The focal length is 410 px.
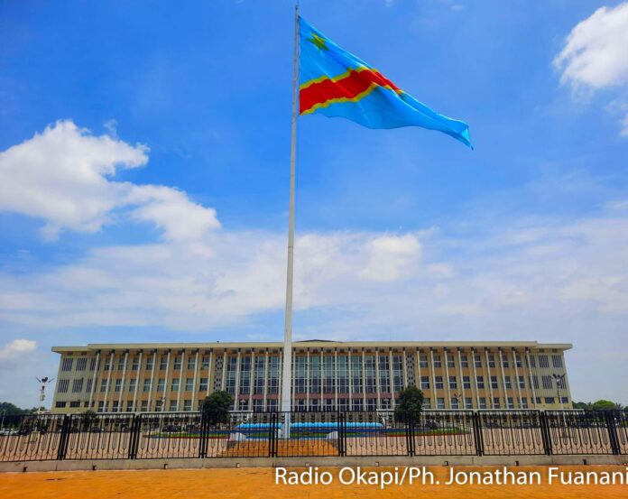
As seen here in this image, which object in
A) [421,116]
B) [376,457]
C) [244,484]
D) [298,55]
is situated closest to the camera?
[244,484]

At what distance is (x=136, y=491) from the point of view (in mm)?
7840

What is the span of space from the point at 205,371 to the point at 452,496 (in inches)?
2297

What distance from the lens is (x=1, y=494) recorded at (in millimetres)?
7699

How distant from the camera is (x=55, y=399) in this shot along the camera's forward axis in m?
59.7

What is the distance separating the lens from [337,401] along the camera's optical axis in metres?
59.6

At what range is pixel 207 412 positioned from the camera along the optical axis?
1233 cm

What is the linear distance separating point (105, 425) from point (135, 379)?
54795 millimetres

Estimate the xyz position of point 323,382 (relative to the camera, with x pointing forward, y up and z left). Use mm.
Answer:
(60469, -19340, -1381)

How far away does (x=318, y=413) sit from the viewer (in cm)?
1258

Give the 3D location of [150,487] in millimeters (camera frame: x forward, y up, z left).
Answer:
(8188, -4703, 3233)

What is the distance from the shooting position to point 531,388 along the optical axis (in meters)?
59.8

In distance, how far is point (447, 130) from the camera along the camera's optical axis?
540 inches

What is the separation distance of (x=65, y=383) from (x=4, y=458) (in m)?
57.7

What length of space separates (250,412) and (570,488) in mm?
9504

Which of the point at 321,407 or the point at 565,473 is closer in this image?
the point at 565,473

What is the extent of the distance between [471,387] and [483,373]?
2832mm

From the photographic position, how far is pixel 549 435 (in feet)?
35.5

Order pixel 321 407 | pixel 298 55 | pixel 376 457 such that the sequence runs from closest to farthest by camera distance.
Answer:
1. pixel 376 457
2. pixel 298 55
3. pixel 321 407

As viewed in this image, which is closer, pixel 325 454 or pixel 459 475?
pixel 459 475

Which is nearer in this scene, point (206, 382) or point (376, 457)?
point (376, 457)

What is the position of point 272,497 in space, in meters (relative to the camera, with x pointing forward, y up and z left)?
(7.24, -4.33, 0.73)

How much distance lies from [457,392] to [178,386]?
133 ft
